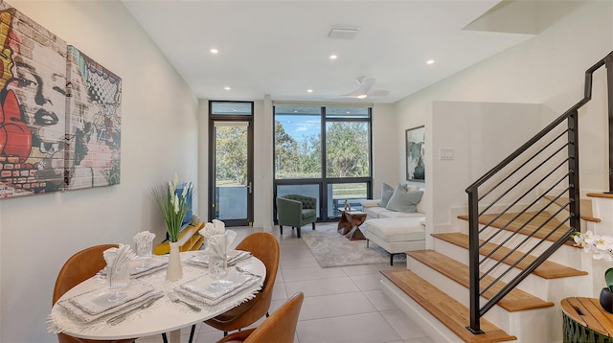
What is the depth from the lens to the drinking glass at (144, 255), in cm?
166.0
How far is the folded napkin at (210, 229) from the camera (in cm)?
174.2
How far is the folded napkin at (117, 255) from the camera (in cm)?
127.8
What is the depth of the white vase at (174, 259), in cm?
151.1
